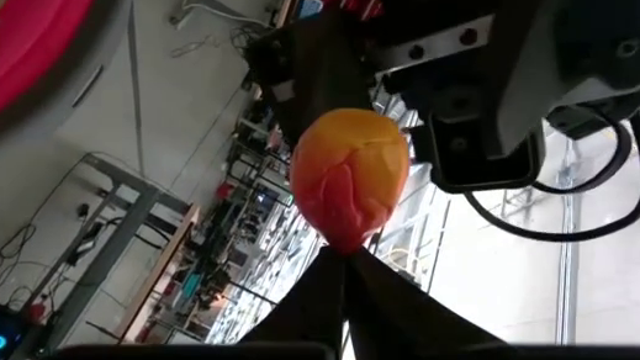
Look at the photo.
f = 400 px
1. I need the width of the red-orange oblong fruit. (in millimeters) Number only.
35
